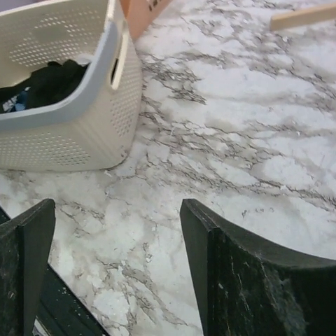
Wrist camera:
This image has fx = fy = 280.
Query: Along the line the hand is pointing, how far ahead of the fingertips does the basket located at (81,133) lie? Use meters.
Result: Roughly 0.19 meters.
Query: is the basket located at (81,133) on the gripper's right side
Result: No.
